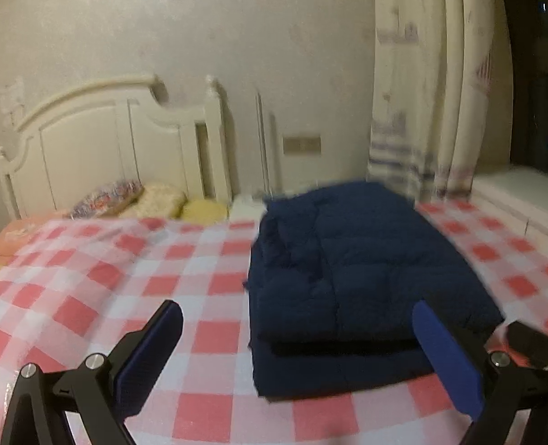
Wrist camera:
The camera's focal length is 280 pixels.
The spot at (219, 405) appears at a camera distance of 0.240 m.
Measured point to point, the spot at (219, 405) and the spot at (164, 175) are 1.144 m apart.
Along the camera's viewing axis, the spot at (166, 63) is 1.045 m out.
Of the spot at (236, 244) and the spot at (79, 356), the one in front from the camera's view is the spot at (79, 356).
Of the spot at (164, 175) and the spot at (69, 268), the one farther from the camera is the spot at (164, 175).
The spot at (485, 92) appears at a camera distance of 0.490 m.
